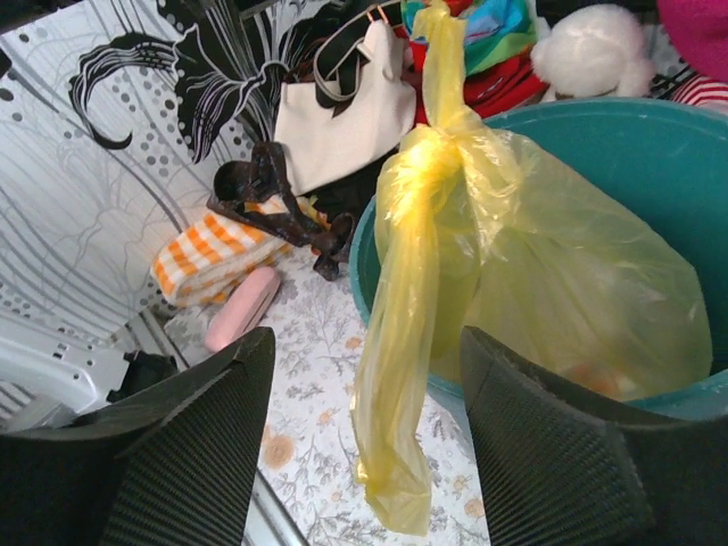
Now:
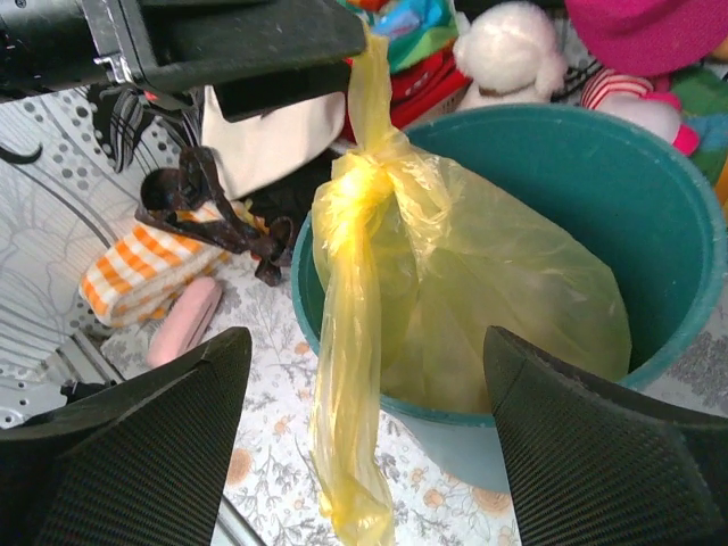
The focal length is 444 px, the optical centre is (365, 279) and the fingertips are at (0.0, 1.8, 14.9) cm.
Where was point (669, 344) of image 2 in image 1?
out of view
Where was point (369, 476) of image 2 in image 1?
[408, 449]
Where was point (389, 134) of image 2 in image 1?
[461, 112]
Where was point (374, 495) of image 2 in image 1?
[412, 470]
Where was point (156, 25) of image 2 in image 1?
out of view
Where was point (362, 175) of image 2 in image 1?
[431, 147]
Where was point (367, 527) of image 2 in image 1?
[402, 502]
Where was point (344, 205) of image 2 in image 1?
[410, 176]
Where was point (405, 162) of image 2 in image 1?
[476, 136]
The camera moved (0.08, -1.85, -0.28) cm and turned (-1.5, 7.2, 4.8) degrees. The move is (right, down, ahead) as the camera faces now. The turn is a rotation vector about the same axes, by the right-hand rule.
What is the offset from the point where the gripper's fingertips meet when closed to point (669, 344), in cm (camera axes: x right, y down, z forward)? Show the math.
Same point in image 1: out of view, so can't triangulate
Depth by eye ≈ 19.6 cm
Right of the camera ≈ 13.6 cm
Down from the camera ≈ 2.9 cm
Offset = (right, down, depth) - fingertips = (13.6, 2.9, 19.6) - (0.0, 1.8, 14.9) = (13.6, 1.1, 4.7) cm
Would closing now pinch that exact spot? no
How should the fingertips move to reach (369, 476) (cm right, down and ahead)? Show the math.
Same point in image 1: (408, 449)
Lens distortion: small
Corrected for the turn = (408, 449) rotated by (1.5, -7.2, -4.8) degrees = (365, 433)
Parallax in y = 433 - 476 = -43 px
Pixels from centre = 433 - 279 = 154 px
Depth = (focal length * move down - pixels from centre * move ahead) / parallax = (444 * (-1.85) - 154 * (-0.28)) / (-43) = (-821.4 - (-43.12)) / (-43) = -778.28 / (-43) = 18.1 cm
Right of the camera = (x - centre x) * depth / focal length = (369 - 365) * 18.1 / 444 = 0.2 cm
Down from the camera = (y - centre y) * depth / focal length = (476 - 279) * 18.1 / 444 = 8.0 cm
Offset = (right, down, depth) - fingertips = (0.2, 8.0, 18.1) - (0.0, 1.8, 14.9) = (0.2, 6.2, 3.2) cm
Would closing now pinch that exact spot? no
